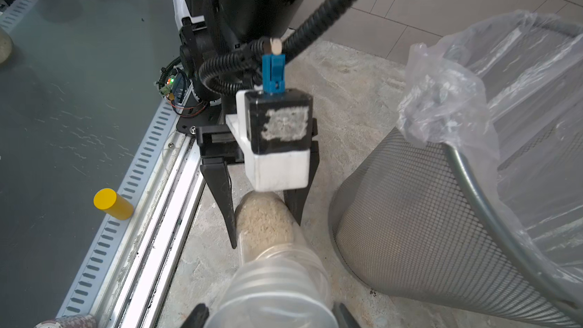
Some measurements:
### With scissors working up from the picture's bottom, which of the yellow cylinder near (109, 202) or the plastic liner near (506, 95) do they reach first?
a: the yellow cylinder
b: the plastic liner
a

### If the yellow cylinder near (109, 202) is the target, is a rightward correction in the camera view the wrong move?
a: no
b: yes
b

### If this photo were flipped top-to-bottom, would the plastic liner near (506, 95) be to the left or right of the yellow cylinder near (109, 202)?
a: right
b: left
a

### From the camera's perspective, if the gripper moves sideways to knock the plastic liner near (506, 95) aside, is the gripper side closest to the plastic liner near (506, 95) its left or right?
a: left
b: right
b

